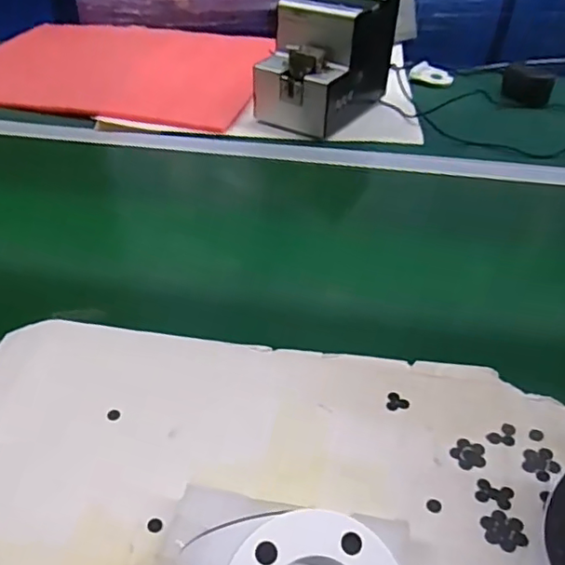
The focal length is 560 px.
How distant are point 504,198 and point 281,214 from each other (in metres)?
0.44

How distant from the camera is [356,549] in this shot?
23.7cm

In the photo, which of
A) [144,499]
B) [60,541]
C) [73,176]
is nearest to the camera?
[60,541]

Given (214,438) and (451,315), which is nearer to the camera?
(214,438)

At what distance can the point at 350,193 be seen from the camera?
122.1cm

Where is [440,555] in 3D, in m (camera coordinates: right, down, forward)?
(0.107, 0.184, 0.360)

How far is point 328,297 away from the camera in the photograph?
126.3 cm

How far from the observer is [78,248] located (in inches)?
45.97

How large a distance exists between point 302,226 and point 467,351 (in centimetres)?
43.4

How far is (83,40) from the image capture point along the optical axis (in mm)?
1172

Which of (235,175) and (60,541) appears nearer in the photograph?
(60,541)

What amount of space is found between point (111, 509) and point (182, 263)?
0.92 meters

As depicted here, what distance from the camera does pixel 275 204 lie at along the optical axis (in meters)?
1.25

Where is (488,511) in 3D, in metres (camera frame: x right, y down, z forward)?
(0.146, 0.164, 0.389)

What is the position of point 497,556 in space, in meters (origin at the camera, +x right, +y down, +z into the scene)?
(0.145, 0.184, 0.362)

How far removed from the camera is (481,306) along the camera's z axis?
111.8 cm

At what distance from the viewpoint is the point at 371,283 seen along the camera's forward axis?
48.36 inches

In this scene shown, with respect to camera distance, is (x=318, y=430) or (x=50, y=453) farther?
(x=318, y=430)

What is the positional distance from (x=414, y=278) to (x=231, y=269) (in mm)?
399

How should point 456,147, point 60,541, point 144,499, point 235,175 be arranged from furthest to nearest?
point 235,175
point 456,147
point 144,499
point 60,541

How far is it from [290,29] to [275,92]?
3.31 inches

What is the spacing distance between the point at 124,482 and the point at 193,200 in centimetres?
90.5

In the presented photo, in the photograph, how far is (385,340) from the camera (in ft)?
3.96
